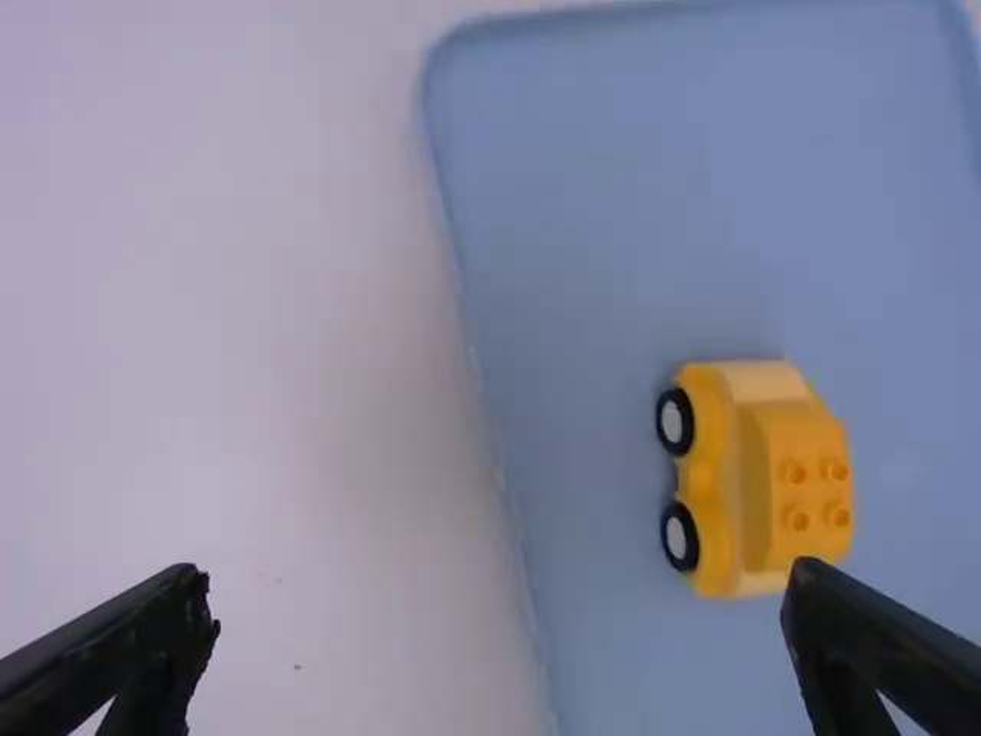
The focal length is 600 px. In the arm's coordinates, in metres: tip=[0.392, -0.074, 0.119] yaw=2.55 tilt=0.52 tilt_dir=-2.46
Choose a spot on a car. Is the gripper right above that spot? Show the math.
Car: at (761, 477)
Where the gripper would land: (434, 475)
Error right in the picture: about 0.113 m
Error up in the picture: about 0.002 m
Picture right, in the arm's axes = (cos(yaw), sin(yaw)) = (cos(2.55), sin(2.55)) = (-0.830, 0.558)
Picture up, in the arm's axes = (-sin(yaw), cos(yaw)) = (-0.558, -0.830)
Move = error right * picture right + error up * picture up = 0.113 * (-0.830, 0.558) + 0.002 * (-0.558, -0.830) = (-0.095, 0.061) m
Goal = tip + move = (0.392, -0.074) + (-0.095, 0.061) = (0.297, -0.013) m
Length of the move = sqrt((-0.095)^2 + 0.061^2) = 0.113 m
Lined up (within 0.02 m)? 0.113 >= 0.02, so no
